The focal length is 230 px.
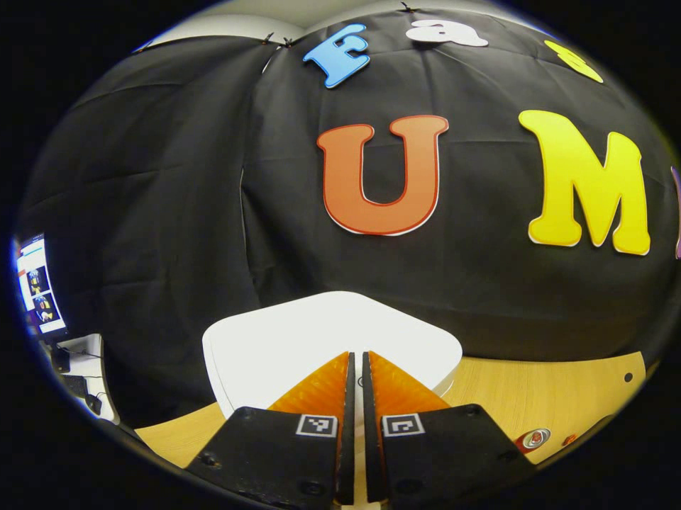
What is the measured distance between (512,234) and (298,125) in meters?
0.62

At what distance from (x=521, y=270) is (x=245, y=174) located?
795mm

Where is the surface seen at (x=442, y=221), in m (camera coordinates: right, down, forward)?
(0.199, -0.077, 0.410)

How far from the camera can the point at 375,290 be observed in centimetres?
53.2

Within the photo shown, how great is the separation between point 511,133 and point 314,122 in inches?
19.06

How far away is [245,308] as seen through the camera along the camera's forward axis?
725 mm

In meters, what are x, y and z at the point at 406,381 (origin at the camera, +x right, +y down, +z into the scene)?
(0.034, 0.077, 0.099)

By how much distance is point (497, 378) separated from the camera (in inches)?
13.89

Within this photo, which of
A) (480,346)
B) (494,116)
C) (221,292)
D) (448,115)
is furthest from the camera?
(221,292)

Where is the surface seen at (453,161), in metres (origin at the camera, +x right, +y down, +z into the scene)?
(0.216, -0.211, 0.370)

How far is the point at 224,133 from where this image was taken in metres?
0.58

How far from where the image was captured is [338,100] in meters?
0.47

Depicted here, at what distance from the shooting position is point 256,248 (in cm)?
69.5

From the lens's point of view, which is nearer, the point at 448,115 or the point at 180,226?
the point at 448,115

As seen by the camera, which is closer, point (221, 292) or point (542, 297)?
point (542, 297)

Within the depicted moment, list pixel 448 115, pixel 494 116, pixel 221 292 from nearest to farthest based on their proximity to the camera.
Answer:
pixel 494 116, pixel 448 115, pixel 221 292

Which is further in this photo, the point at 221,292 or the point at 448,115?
the point at 221,292

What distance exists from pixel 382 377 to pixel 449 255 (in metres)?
0.37

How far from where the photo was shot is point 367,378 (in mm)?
109

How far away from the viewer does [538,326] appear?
0.33m

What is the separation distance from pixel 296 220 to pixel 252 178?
227 mm

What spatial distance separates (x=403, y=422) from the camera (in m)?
0.06

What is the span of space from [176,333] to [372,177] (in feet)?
2.69
